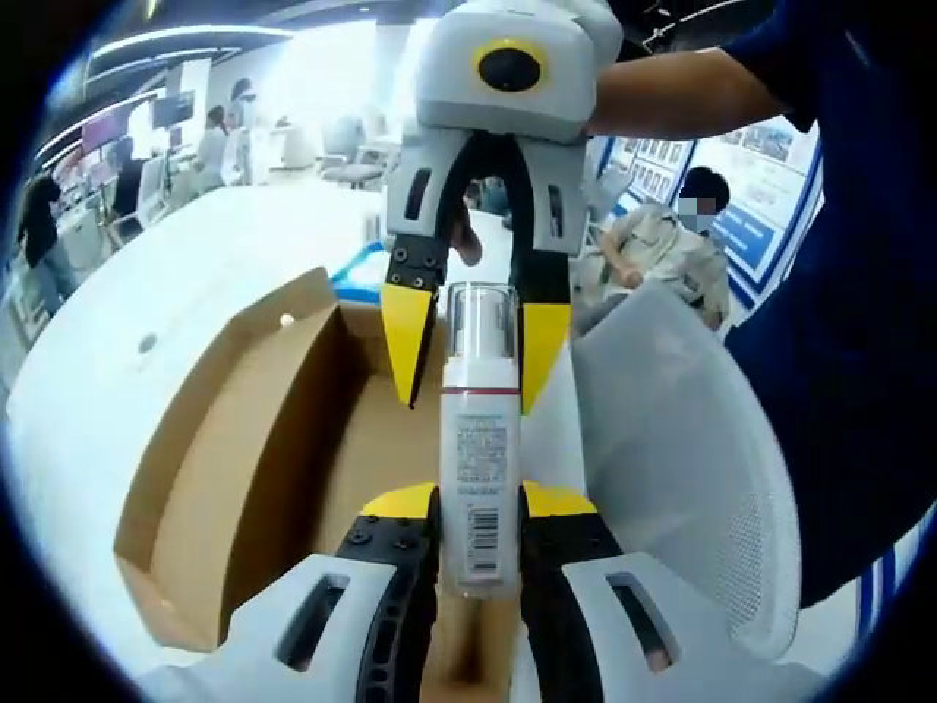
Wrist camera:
How broad is the bottle in millimetres? A rough figure will do.

26 millimetres

Quick check: how far is the bottle at (479,440) from the box at (249,440) in millimetres? A rough figure will do.

160 millimetres

Which lies at a shorter distance from the camera: the bottle or the box?

the bottle

